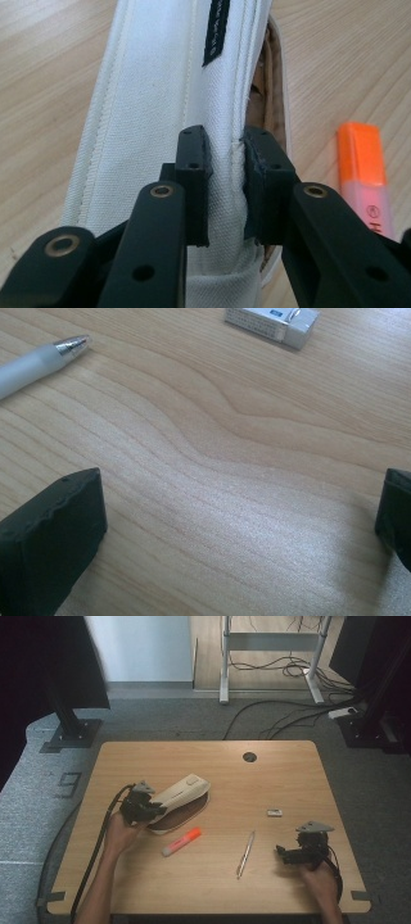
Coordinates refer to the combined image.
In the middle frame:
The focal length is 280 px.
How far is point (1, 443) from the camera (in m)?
0.11
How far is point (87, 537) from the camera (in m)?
0.07
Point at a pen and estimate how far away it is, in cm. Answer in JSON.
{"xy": [6, 371], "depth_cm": 11.8}
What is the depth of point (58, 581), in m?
0.06
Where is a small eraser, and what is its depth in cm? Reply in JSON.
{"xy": [273, 322], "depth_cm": 13.1}
